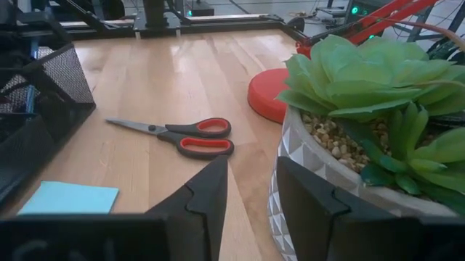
Euclidean distance, fingertips → the plant located at x=423, y=169, in centimetres? Number only.
Answer: 7.4
Current distance from fingertips to the scissors located at x=183, y=135, in centimetres? Number only.
Answer: 21.3
